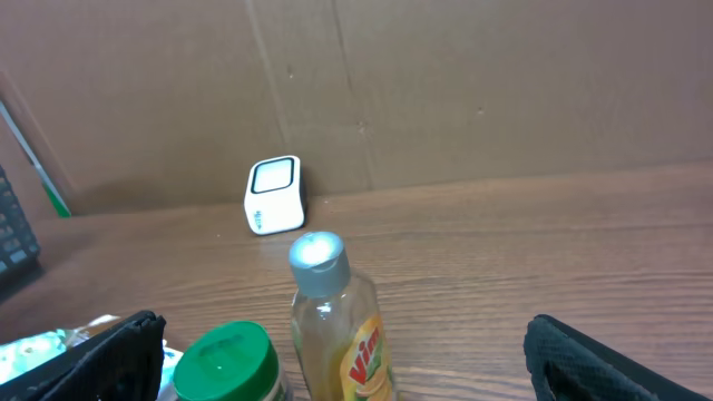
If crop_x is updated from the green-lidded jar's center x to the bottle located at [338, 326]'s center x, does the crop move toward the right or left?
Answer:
right
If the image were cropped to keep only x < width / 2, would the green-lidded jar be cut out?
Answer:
no
